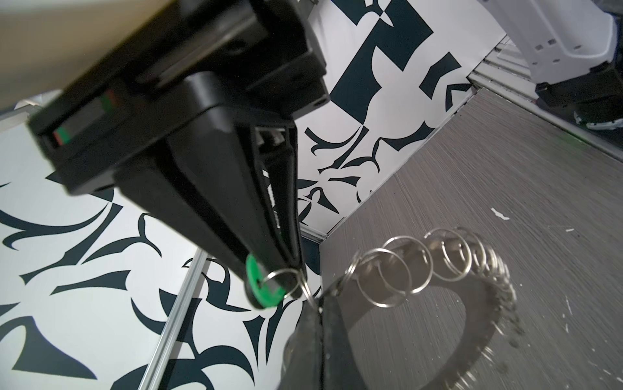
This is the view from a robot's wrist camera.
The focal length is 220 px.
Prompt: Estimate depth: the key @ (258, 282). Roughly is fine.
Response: 3 inches.

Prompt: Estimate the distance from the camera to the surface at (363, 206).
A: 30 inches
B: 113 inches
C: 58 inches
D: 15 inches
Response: A: 30 inches

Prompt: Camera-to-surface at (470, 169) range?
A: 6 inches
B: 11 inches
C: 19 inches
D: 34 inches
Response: C: 19 inches

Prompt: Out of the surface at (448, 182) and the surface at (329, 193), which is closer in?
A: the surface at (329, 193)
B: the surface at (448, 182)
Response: B: the surface at (448, 182)

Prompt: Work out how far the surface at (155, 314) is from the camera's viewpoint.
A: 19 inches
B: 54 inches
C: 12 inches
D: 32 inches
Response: A: 19 inches

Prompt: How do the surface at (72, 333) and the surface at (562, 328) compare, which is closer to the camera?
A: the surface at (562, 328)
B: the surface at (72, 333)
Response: A: the surface at (562, 328)

